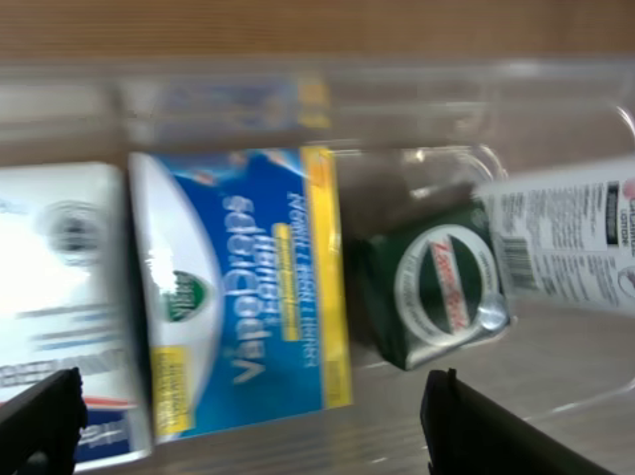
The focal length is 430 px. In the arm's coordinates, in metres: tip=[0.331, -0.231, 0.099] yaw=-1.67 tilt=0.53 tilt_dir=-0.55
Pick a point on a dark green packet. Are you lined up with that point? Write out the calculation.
Dark green packet: at (424, 266)
Where the gripper would land: (206, 330)
Gap right in the picture ≈ 0.097 m
Gap up in the picture ≈ 0.025 m
Picture right, in the arm's axes = (cos(yaw), sin(yaw)) = (cos(-1.67), sin(-1.67)) = (-0.099, -0.995)
Picture up, in the arm's axes = (-sin(yaw), cos(yaw)) = (0.995, -0.099)
Move = gap right * picture right + gap up * picture up = 0.097 * (-0.099, -0.995) + 0.025 * (0.995, -0.099) = (0.015, -0.099) m
Target = tip + move = (0.331, -0.231) + (0.015, -0.099) = (0.346, -0.330) m
Length of the move = sqrt(0.015^2 + (-0.099)^2) = 0.100 m
Lined up (within 0.02 m)? 0.100 >= 0.02, so no
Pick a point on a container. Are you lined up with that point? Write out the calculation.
Container: at (578, 369)
Where the gripper would land: (206, 330)
Gap right in the picture ≈ 0.230 m
Gap up in the picture ≈ -0.039 m
Picture right, in the arm's axes = (cos(yaw), sin(yaw)) = (cos(-1.67), sin(-1.67)) = (-0.099, -0.995)
Picture up, in the arm's axes = (-sin(yaw), cos(yaw)) = (0.995, -0.099)
Move = gap right * picture right + gap up * picture up = 0.230 * (-0.099, -0.995) + (-0.039) * (0.995, -0.099) = (-0.062, -0.225) m
Target = tip + move = (0.331, -0.231) + (-0.062, -0.225) = (0.269, -0.456) m
Length of the move = sqrt((-0.062)^2 + (-0.225)^2) = 0.233 m
Lined up (within 0.02 m)? 0.233 >= 0.02, so no
